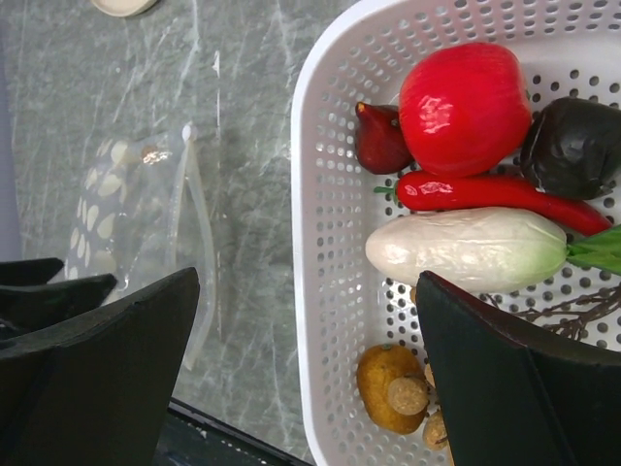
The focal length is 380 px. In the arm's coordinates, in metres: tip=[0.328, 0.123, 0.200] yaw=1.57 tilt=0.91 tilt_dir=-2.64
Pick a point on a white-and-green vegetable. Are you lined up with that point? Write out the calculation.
White-and-green vegetable: pixel (488, 249)
Where the gripper would land, going straight down: (414, 240)
Gap right in the picture ≈ 0.048 m
Gap up in the picture ≈ -0.003 m
Picture right, in the arm's axes = (cos(yaw), sin(yaw)) = (cos(1.57), sin(1.57)) = (0.001, 1.000)
Picture up, in the arm's axes = (-sin(yaw), cos(yaw)) = (-1.000, 0.001)
Move = gap right × picture right + gap up × picture up = 0.048 × (0.001, 1.000) + (-0.003) × (-1.000, 0.001) = (0.003, 0.048) m
Target = tip + move = (0.328, 0.123) + (0.003, 0.048) = (0.331, 0.171) m
Length of the move = √(0.003² + 0.048²) = 0.048 m
Lined up (within 0.02 m)? 0.048 ≥ 0.02, so no
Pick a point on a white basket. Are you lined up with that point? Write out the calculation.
White basket: pixel (566, 43)
Where the gripper would land, going straight down: (414, 240)
Gap right in the picture ≈ 0.081 m
Gap up in the picture ≈ 0.129 m
Picture right, in the arm's axes = (cos(yaw), sin(yaw)) = (cos(1.57), sin(1.57)) = (0.001, 1.000)
Picture up, in the arm's axes = (-sin(yaw), cos(yaw)) = (-1.000, 0.001)
Move = gap right × picture right + gap up × picture up = 0.081 × (0.001, 1.000) + 0.129 × (-1.000, 0.001) = (-0.129, 0.081) m
Target = tip + move = (0.328, 0.123) + (-0.129, 0.081) = (0.199, 0.204) m
Length of the move = √((-0.129)² + 0.081²) = 0.152 m
Lined up (within 0.02 m)? 0.152 ≥ 0.02, so no
